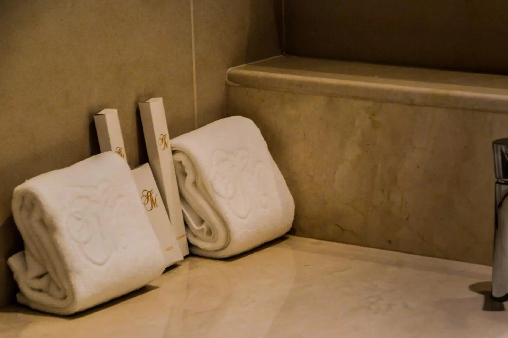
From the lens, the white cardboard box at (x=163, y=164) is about 1.51m away.
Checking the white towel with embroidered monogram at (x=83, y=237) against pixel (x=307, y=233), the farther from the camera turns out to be pixel (x=307, y=233).
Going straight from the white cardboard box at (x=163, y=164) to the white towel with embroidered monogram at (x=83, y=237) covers 0.19m.
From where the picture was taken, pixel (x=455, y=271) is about 1.51m away.
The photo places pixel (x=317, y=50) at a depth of 1.75m.
